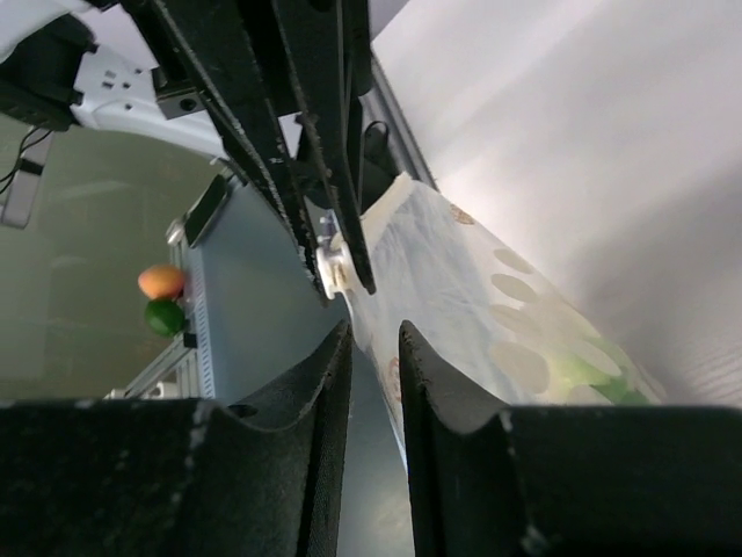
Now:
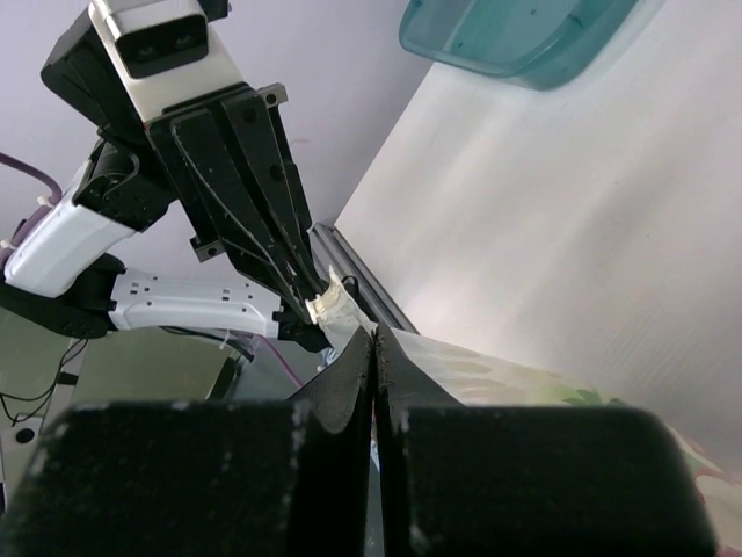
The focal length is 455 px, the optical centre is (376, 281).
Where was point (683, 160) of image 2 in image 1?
out of view
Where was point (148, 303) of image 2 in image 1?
[127, 106]
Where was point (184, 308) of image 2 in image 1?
[175, 126]
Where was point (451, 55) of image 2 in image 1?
out of view
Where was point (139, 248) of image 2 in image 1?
[118, 17]
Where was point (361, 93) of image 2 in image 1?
out of view
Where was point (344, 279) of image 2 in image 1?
[373, 124]
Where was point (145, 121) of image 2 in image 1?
out of view
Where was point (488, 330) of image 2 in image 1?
[540, 242]
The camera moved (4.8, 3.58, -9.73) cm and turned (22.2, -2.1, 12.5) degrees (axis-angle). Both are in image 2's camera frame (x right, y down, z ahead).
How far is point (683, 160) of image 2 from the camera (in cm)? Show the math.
Match in image 1: out of view, so can't triangulate
Depth: about 39.1 cm
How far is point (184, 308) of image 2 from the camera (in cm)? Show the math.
Match in image 1: (175, 126)
Lens distortion: small
Corrected for the turn = (175, 126) rotated by (-22.2, 2.1, -12.5) degrees = (193, 350)
Disparity in y = 350 - 308 = 42 px
Pixels from centre = 350 - 281 = 69 px
Depth = (focal length * move down - pixels from centre * move ahead) / disparity = (455 * 3.58 - 69 * (-9.73)) / 42 = (1628.9 - (-671.37)) / 42 = 2300.27 / 42 = 54.8 cm
